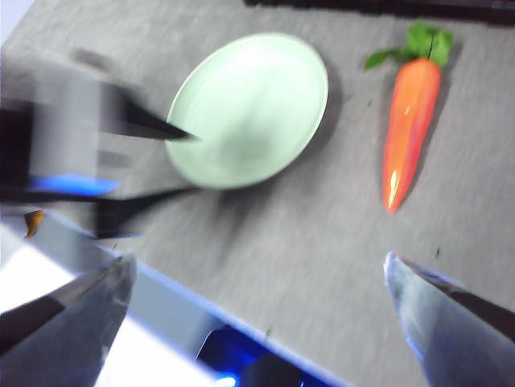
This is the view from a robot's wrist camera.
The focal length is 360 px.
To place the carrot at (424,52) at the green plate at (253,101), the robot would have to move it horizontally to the left in the image.
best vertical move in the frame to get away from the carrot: down
